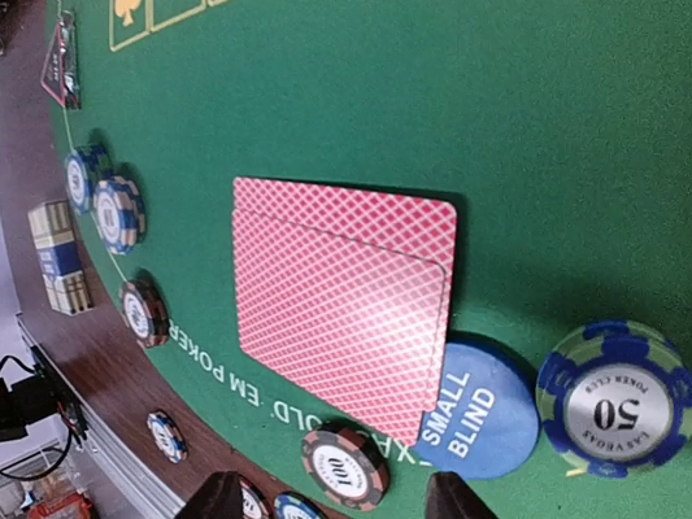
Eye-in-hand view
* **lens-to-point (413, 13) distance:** 10.1cm
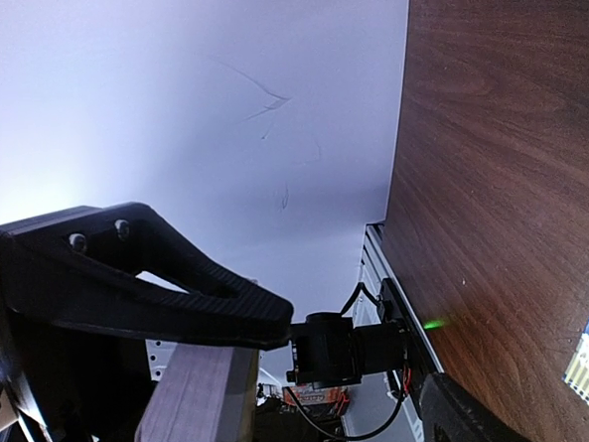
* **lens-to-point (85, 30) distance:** 35.4cm
